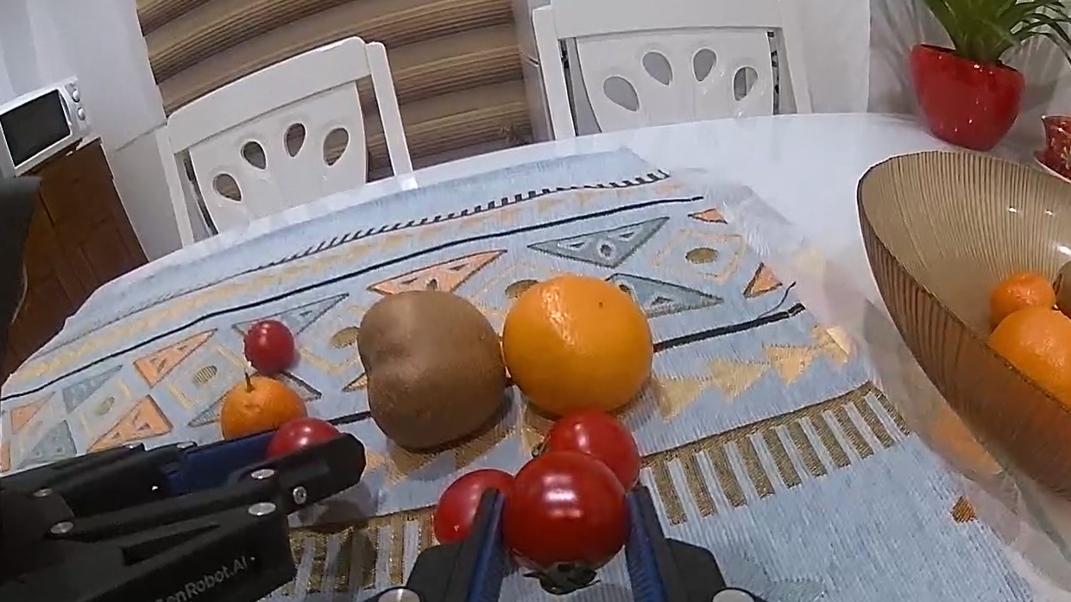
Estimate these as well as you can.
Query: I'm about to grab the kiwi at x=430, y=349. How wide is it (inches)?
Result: 2.0 inches
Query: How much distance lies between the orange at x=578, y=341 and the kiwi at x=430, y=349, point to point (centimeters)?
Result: 5.2 centimeters
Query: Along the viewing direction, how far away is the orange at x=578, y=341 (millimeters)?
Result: 186 millimeters
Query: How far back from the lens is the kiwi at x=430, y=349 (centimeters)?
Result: 18.4 centimeters
